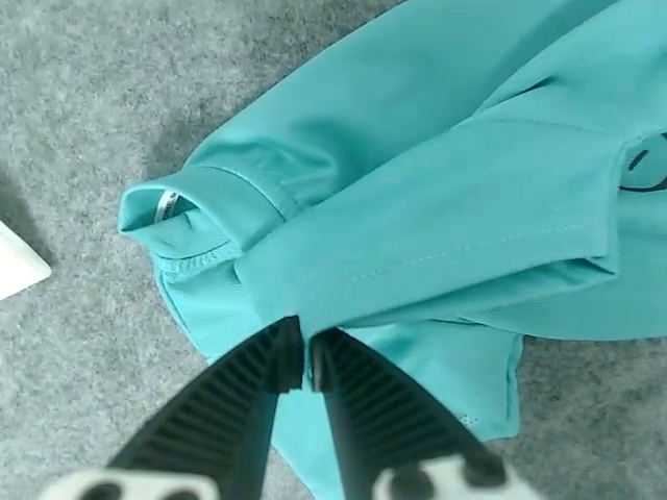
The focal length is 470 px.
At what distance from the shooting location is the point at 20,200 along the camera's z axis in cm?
20.0

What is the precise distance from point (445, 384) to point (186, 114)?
0.149 metres

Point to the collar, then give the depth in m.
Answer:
(171, 214), 0.171 m

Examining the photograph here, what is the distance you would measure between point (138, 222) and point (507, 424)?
0.170m

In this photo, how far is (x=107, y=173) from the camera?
0.196m

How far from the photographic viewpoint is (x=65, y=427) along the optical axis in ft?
0.755

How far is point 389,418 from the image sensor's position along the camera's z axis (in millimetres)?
93

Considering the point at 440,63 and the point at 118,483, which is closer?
the point at 118,483

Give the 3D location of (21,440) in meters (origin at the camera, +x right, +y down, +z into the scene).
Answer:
(-0.154, 0.094, 0.234)

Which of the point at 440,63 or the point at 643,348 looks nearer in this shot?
the point at 440,63

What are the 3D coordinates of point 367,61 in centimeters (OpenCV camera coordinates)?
(1.2, -6.5, 16.3)

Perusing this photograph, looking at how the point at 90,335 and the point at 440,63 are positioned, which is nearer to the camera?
the point at 440,63

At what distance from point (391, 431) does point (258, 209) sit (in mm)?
93

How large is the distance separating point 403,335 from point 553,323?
0.191ft

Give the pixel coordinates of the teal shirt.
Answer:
(438, 209)

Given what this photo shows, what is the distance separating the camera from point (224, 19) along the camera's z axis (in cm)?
17.8

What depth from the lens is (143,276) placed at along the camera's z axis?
0.207 metres

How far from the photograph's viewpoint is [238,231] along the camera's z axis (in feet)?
0.518

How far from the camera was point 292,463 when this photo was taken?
8.82 inches
